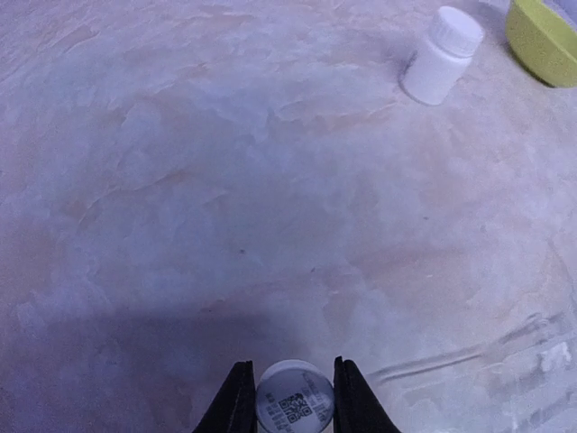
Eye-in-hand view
The depth of the small round white cap at pixel (295,400) is 8 cm.
Measured point to point, the spot at pixel (254,29) and the small round white cap at pixel (295,400) are 21 cm apart.
The estimated depth of the spot at pixel (430,142) from the camera is 17 cm.
